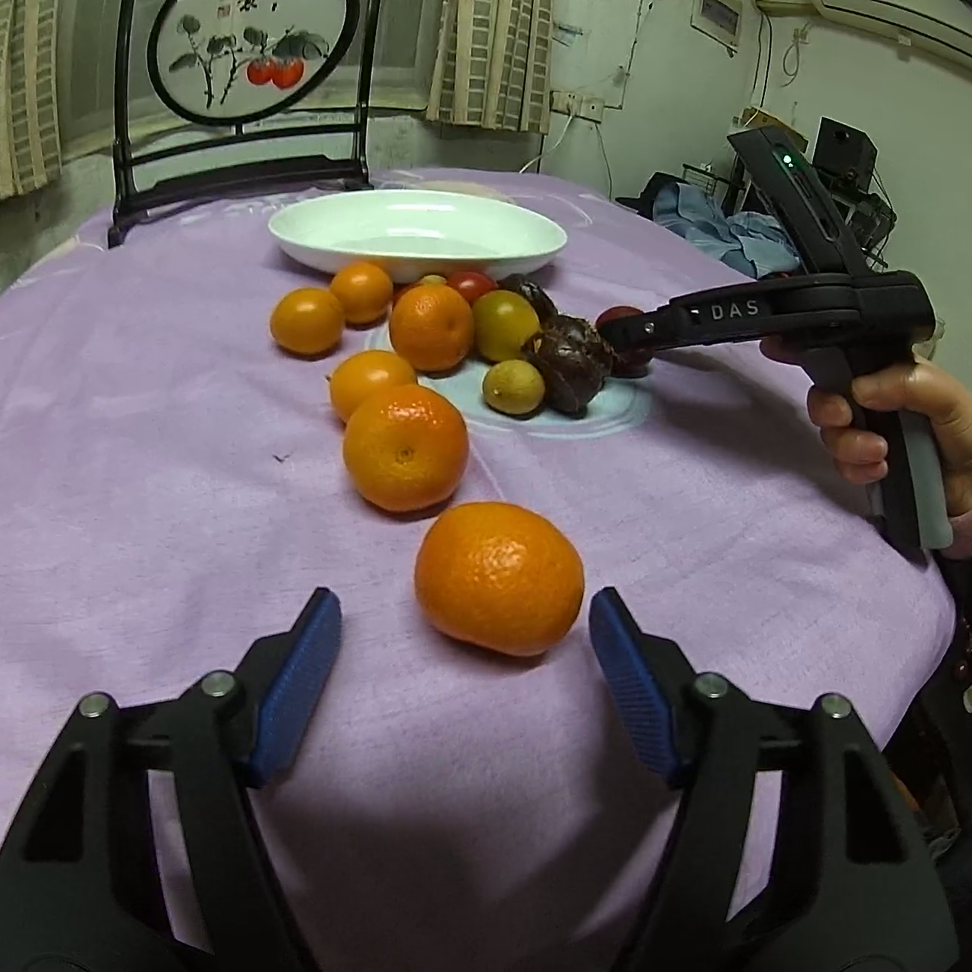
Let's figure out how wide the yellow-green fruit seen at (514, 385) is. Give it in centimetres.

about 2.8 cm

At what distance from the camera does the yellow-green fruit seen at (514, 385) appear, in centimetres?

about 19.8 cm

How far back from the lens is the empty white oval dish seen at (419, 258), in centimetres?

about 26.0 cm

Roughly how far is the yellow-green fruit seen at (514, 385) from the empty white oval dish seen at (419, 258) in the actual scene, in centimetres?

about 12.3 cm

